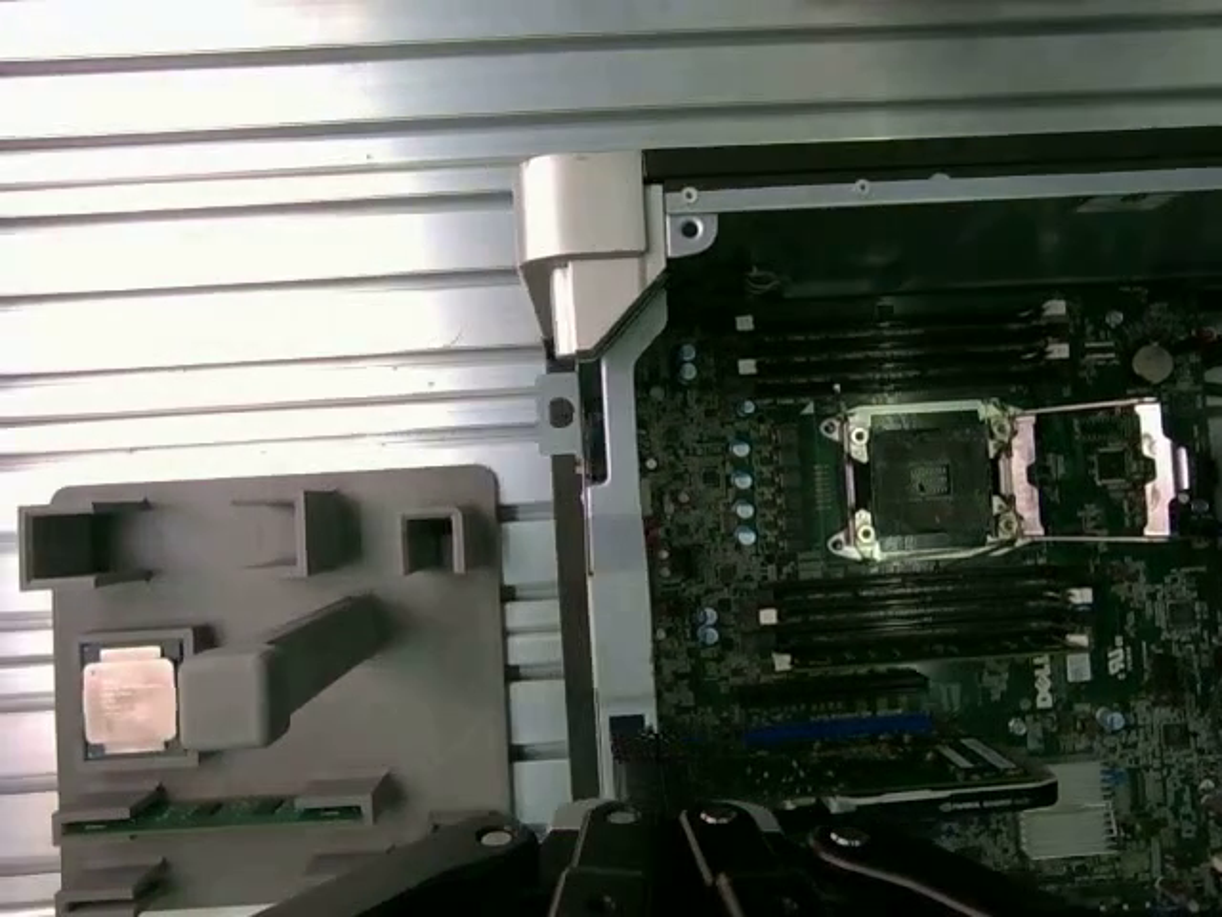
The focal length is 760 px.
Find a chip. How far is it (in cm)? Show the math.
Pixel: (128, 696)
Opposite edges: (129, 648), (129, 753)
Apparent size = 753 − 648 = 105 px
Real size ≈ 5.0 cm
Depth = focal length × real size ÷ apparent size = 760 × 5.0 ÷ 105 = 36.2 cm
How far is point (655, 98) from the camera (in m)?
0.39
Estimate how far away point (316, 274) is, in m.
0.38
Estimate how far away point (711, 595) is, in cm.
36.0
